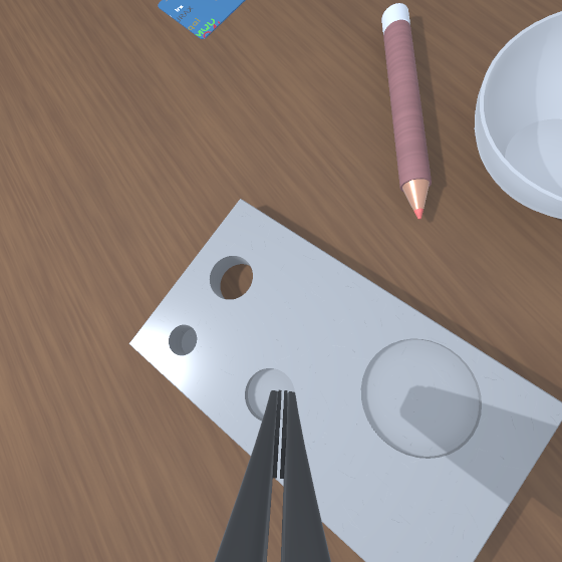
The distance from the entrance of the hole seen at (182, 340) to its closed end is 0.5in.
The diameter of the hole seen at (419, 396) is 1.8in.
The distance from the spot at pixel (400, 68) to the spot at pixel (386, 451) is 7.2in.
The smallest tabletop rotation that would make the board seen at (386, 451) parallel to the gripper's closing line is 34 degrees.
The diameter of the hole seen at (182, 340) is 0.6in.
